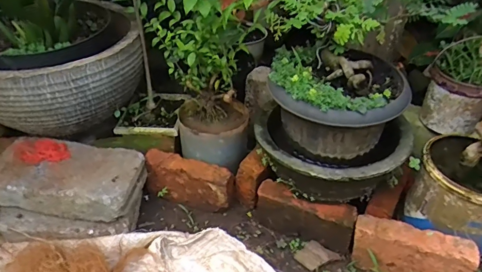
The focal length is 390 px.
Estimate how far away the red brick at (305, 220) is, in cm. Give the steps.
Edges: (257, 199), (353, 230)
Actual span ≈ 20.0 cm
Apparent span = √((353 - 257)² + (230 - 199)²) = 101 px
Depth = focal length × actual span / apparent span = 390 × 20.0 / 101 = 77.2 cm
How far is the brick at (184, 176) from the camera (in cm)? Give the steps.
Edges: (147, 169), (234, 195)
Actual span ≈ 19.8 cm
Apparent span = √((234 - 147)² + (195 - 169)²) = 91 px
Depth = focal length × actual span / apparent span = 390 × 19.8 / 91 = 84.9 cm
